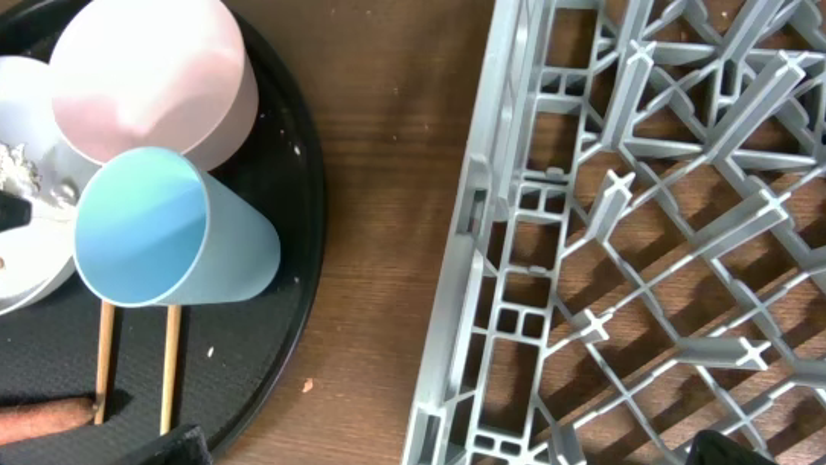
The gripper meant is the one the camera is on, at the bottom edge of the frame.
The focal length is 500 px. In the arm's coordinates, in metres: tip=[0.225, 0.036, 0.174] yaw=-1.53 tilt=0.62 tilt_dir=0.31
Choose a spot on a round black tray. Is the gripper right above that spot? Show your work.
Round black tray: at (26, 351)
Where the gripper would land: (503, 391)
Gap right in the image ≈ -0.322 m
Gap up in the image ≈ 0.017 m
Image right, in the arm's axes = (cos(yaw), sin(yaw)) = (cos(-1.53), sin(-1.53)) = (0.041, -0.999)
Image up, in the arm's axes = (-sin(yaw), cos(yaw)) = (0.999, 0.041)
Move = gap right * image right + gap up * image up = -0.322 * (0.041, -0.999) + 0.017 * (0.999, 0.041) = (0.004, 0.322) m
New position = tip + move = (0.225, 0.036) + (0.004, 0.322) = (0.229, 0.358) m
Length of the move = sqrt(0.004^2 + 0.322^2) = 0.322 m
Lined up (within 0.02 m)? 0.322 >= 0.02, so no
